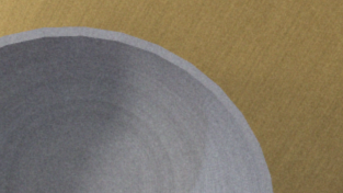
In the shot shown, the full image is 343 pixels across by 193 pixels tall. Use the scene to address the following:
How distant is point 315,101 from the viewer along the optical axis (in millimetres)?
214

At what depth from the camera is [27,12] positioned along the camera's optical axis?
0.19m

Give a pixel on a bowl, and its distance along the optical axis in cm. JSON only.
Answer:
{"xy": [78, 182], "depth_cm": 19.4}

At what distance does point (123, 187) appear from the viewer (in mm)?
198

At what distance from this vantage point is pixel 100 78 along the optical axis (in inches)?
6.81

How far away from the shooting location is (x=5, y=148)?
0.18 meters

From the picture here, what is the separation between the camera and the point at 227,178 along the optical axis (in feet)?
0.56

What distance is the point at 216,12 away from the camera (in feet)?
0.66

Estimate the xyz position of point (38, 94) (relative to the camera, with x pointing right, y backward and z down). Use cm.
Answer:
(-6.1, -17.5, -0.1)

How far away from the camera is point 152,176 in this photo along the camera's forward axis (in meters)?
0.20

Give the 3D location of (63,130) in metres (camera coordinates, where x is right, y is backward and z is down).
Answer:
(-0.054, -0.190, 0.017)
